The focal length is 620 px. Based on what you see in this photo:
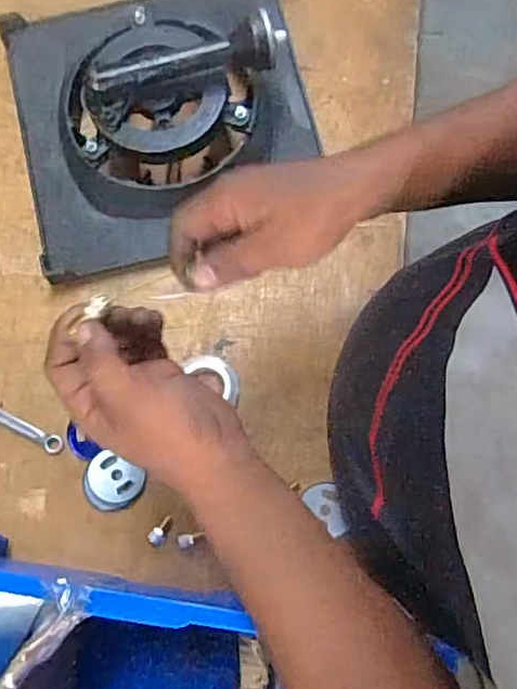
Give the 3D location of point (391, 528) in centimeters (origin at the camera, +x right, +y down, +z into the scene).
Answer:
(7.9, 10.9, 36.3)

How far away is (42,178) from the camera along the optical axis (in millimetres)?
644

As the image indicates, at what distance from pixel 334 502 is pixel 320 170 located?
1.062 feet

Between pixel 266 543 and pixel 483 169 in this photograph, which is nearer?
pixel 266 543

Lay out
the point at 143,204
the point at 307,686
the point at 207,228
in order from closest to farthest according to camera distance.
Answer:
the point at 307,686
the point at 207,228
the point at 143,204

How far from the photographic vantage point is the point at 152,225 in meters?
0.632

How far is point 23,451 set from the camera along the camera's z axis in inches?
23.50

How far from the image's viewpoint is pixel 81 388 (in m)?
0.368

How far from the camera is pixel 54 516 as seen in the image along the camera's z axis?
58.5cm

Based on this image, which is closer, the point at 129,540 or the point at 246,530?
the point at 246,530

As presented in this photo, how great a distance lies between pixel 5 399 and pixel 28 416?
3.0 centimetres

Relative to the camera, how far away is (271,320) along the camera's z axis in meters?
0.625

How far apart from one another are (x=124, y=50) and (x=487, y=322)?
49.1 centimetres

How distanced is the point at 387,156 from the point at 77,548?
437 millimetres

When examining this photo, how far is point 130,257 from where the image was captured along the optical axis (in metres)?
0.622

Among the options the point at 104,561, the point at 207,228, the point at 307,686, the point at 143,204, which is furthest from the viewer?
the point at 143,204

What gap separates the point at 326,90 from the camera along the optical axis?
2.226 feet

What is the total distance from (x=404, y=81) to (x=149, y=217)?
12.23 inches

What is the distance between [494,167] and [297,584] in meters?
0.282

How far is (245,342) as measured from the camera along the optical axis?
2.035 ft

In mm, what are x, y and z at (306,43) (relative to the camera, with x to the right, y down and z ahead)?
(52, -326, 689)

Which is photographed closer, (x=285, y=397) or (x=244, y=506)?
(x=244, y=506)

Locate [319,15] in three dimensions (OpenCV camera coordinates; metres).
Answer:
(0.067, -0.362, 0.701)
